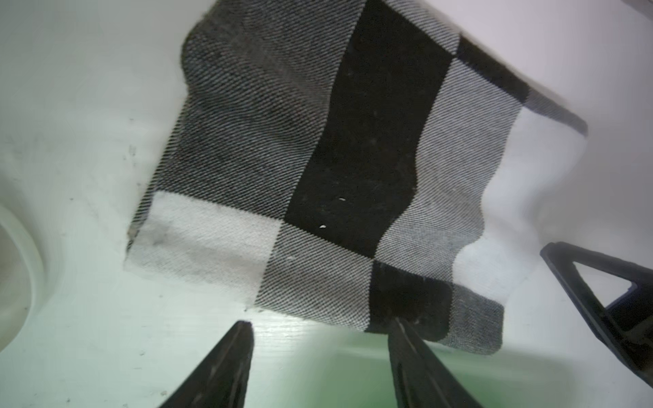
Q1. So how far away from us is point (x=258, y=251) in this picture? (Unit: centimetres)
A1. About 15 centimetres.

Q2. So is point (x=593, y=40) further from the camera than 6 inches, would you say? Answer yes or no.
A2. Yes.

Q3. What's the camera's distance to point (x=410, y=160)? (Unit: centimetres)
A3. About 18 centimetres.

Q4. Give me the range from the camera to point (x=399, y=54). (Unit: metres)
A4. About 0.16 metres.

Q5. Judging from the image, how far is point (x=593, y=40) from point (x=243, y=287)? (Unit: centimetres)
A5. About 38 centimetres.

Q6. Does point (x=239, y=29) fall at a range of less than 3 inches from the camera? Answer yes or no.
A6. No.

